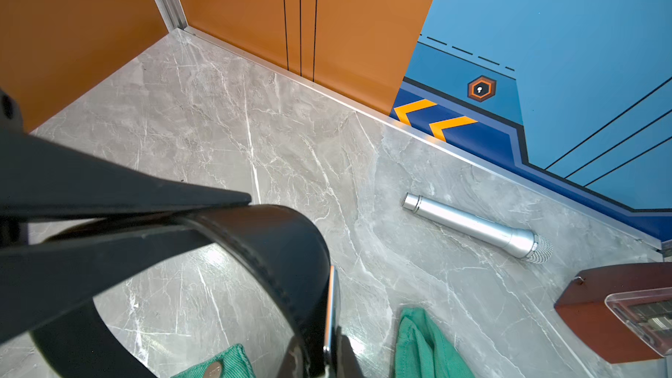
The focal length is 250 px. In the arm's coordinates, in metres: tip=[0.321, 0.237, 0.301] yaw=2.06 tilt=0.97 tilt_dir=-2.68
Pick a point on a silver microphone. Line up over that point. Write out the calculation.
Silver microphone: pixel (525, 245)
Spot straight below the gripper: (321, 348)
Offset right in the image ≈ 0.334 m
Offset up in the image ≈ 0.142 m
Image right, in the arm's axes = (cos(yaw), sin(yaw)) = (cos(2.06), sin(2.06)) = (-0.470, 0.883)
Image up, in the arm's axes = (-sin(yaw), cos(yaw)) = (-0.883, -0.470)
Move = offset right * image right + offset up * image up = 0.334 * (-0.470, 0.883) + 0.142 * (-0.883, -0.470) = (-0.282, 0.228) m
Target = tip + move = (0.321, 0.237) + (-0.282, 0.228) = (0.039, 0.465) m
Distance to move = sqrt((-0.282)^2 + 0.228^2) = 0.363 m
Lined up before the move (within 0.02 m)? 0.363 >= 0.02, so no
